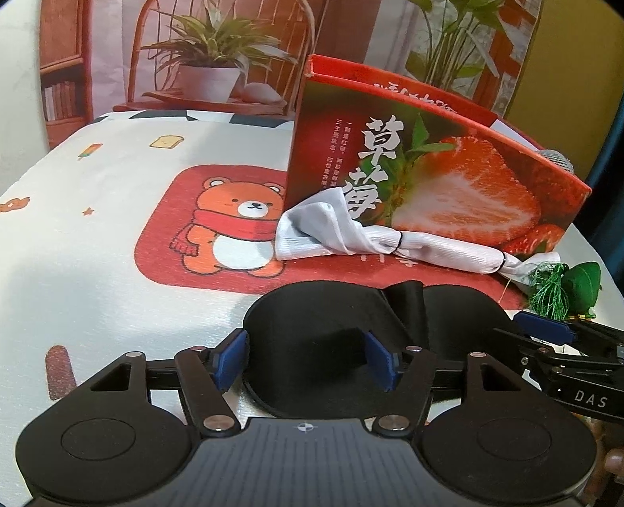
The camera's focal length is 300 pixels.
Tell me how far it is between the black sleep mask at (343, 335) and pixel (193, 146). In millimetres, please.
The distance is about 305 mm.
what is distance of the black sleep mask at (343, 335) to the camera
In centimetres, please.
That's 14.8 cm.
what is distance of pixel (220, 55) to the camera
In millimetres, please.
Maybe 493 mm.
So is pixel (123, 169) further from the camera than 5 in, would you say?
yes
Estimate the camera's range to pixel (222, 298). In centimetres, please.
It's 18.1 cm away.
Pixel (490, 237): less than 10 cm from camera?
no
